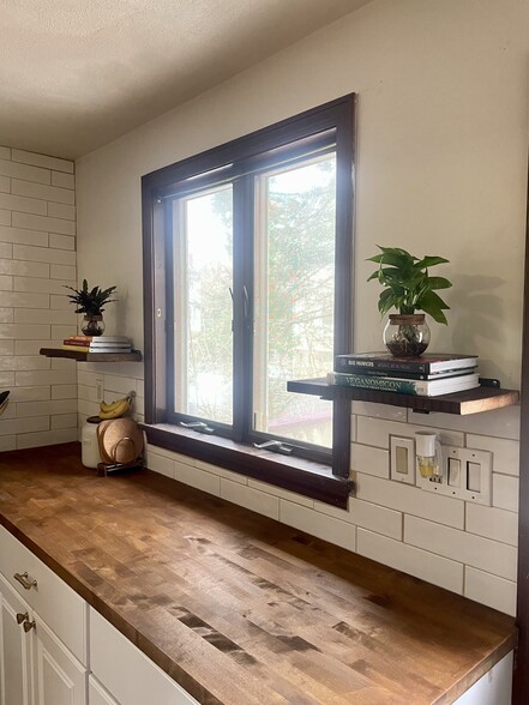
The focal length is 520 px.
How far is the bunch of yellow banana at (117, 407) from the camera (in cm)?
213.7
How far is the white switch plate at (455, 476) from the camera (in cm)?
111.2
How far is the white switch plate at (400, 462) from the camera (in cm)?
122.9
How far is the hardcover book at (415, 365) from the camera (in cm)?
104.0
